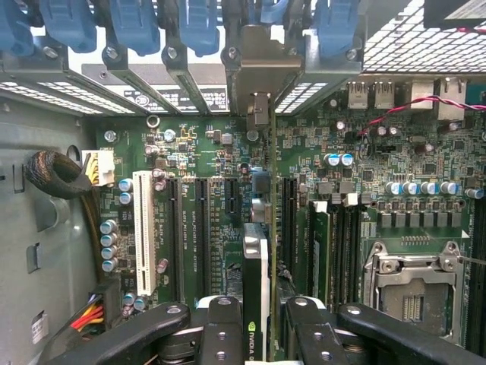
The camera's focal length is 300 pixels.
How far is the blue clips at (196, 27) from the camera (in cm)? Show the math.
Physical span ~ 1.1 cm
Edges: (180, 28), (216, 27)
Span in pixels = sqrt((216 - 180)**2 + (28 - 27)**2) = 36 px
Distance from the camera = focal length * physical span / span in pixels = 300 * 1.1 / 36 = 9.2 cm
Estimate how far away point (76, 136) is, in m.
0.20
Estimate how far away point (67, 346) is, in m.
0.16
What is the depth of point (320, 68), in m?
0.10
